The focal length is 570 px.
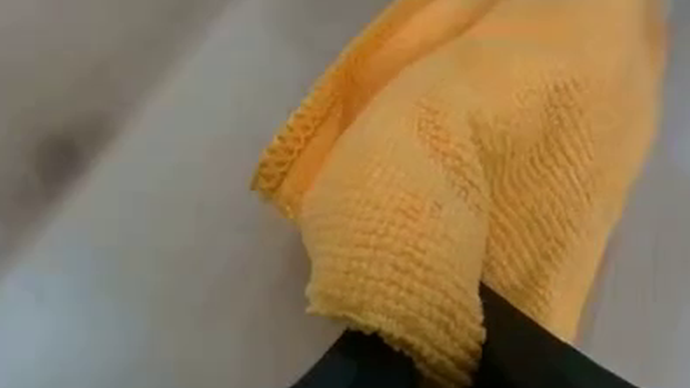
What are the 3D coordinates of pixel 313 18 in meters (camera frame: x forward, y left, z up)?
(0.178, 0.010, 0.055)

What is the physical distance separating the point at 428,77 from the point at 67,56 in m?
0.098

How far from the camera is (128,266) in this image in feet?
0.435

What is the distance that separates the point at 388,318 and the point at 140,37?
117 millimetres

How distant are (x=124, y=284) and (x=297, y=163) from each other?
49mm

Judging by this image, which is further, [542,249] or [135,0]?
[135,0]

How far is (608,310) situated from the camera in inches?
6.52

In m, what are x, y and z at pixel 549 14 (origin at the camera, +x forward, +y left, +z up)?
(0.123, -0.045, 0.039)

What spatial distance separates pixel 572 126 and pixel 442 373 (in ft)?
0.211

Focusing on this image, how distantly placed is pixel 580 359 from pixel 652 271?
0.421ft

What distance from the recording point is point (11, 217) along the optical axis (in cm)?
13.0

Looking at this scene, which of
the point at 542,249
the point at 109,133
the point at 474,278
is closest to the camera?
the point at 474,278

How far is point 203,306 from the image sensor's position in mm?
134

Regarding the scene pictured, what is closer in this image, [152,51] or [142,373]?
[142,373]

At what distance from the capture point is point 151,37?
0.159m

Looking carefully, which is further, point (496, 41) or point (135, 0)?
point (135, 0)

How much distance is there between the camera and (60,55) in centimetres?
14.9

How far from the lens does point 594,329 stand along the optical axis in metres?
0.161

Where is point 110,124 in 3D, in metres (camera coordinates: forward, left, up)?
(0.145, 0.059, 0.017)

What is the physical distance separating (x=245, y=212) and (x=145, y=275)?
0.093 feet

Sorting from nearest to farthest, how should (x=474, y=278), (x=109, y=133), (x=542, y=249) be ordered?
(x=474, y=278) → (x=542, y=249) → (x=109, y=133)

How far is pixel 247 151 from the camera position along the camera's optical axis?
0.503ft

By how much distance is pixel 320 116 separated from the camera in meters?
0.129
